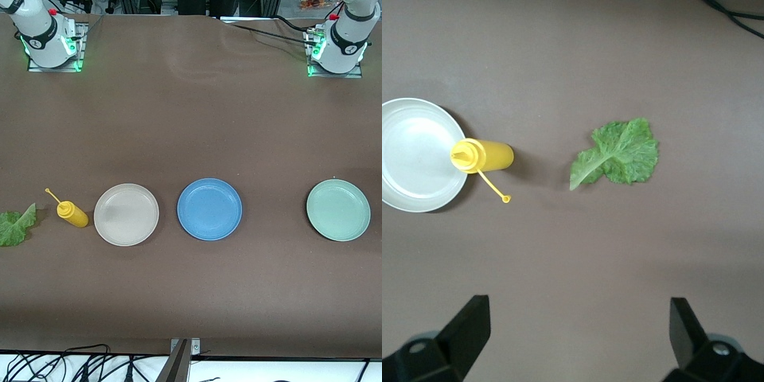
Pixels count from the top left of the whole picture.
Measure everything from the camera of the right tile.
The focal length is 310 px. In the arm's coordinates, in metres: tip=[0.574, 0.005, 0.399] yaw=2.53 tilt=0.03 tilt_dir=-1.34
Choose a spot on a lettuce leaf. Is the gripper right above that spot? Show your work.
Lettuce leaf: pixel (617, 153)
Where the gripper would land: (599, 203)
Gap right in the picture ≈ 0.033 m
Gap up in the picture ≈ 0.089 m
Picture right, in the arm's axes = (cos(yaw), sin(yaw)) = (cos(2.53), sin(2.53)) = (-0.819, 0.574)
Picture up, in the arm's axes = (-sin(yaw), cos(yaw)) = (-0.574, -0.819)
Move = gap right * picture right + gap up * picture up = 0.033 * (-0.819, 0.574) + 0.089 * (-0.574, -0.819) = (-0.078, -0.054) m
Goal = tip + move = (0.574, 0.005) + (-0.078, -0.054) = (0.496, -0.049) m
Distance to move = sqrt((-0.078)^2 + (-0.054)^2) = 0.095 m
Lined up (within 0.02 m)? 0.095 >= 0.02, so no
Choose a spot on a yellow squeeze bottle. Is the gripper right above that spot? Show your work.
Yellow squeeze bottle: pixel (483, 155)
Where the gripper would land: (599, 203)
Gap right in the picture ≈ -0.153 m
Gap up in the picture ≈ 0.086 m
Picture right, in the arm's axes = (cos(yaw), sin(yaw)) = (cos(2.53), sin(2.53)) = (-0.819, 0.574)
Picture up, in the arm's axes = (-sin(yaw), cos(yaw)) = (-0.574, -0.819)
Move = gap right * picture right + gap up * picture up = -0.153 * (-0.819, 0.574) + 0.086 * (-0.574, -0.819) = (0.076, -0.158) m
Goal = tip + move = (0.574, 0.005) + (0.076, -0.158) = (0.650, -0.153) m
Distance to move = sqrt(0.076^2 + (-0.158)^2) = 0.175 m
Lined up (within 0.02 m)? 0.175 >= 0.02, so no
